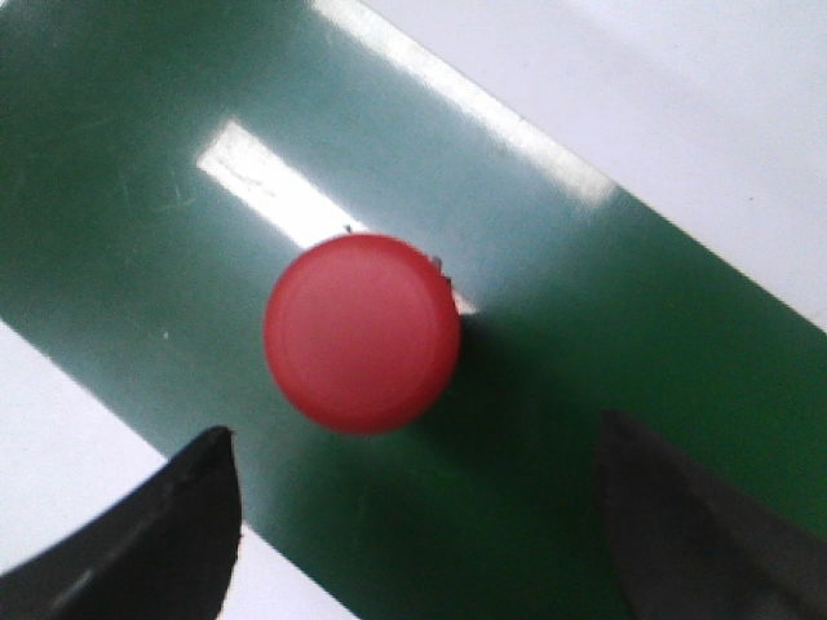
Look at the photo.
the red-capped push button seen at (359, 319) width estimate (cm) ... 3
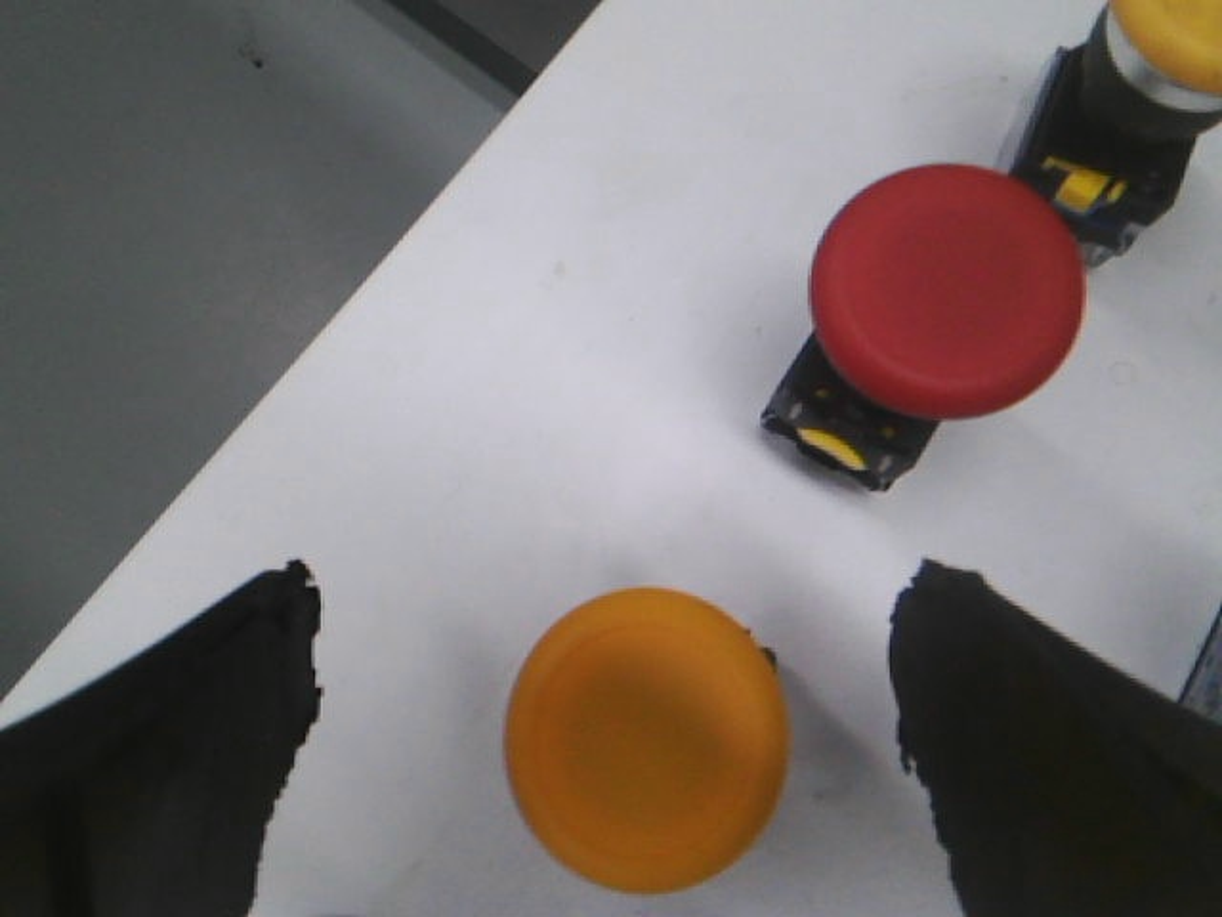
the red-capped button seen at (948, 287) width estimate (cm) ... 4
